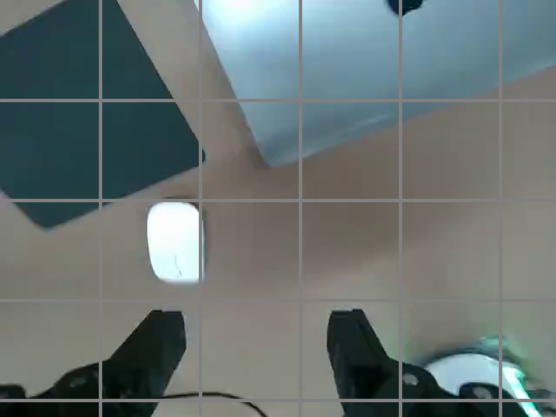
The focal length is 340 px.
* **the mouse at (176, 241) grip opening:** 6.3 centimetres
